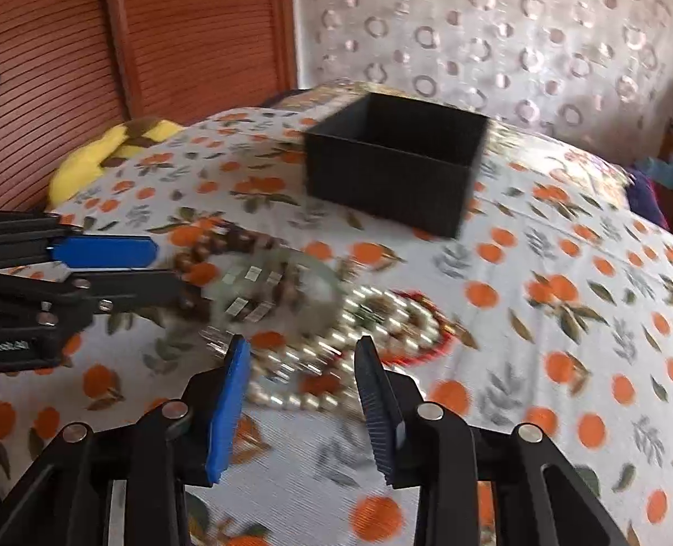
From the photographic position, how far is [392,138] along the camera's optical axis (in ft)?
1.05

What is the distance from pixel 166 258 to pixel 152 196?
0.334 feet

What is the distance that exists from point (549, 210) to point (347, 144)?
0.640ft

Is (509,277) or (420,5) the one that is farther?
(420,5)

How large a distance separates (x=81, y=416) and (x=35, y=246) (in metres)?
0.10

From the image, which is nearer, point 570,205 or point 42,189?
point 570,205

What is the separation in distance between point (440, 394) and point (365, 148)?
159 millimetres

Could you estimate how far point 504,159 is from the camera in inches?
13.01

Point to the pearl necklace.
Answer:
(360, 326)

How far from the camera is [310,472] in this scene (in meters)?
0.13

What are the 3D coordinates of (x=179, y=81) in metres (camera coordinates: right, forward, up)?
(-0.462, 0.834, 0.580)

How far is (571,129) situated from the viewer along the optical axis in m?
1.56

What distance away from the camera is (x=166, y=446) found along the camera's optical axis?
6.0 cm

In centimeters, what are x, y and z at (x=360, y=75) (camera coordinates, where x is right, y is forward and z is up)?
(18.4, 199.2, 130.1)

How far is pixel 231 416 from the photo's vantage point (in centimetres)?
8.2

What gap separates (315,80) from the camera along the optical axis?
2.14m

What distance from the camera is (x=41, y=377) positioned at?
14.4cm

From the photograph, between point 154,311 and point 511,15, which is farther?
point 511,15
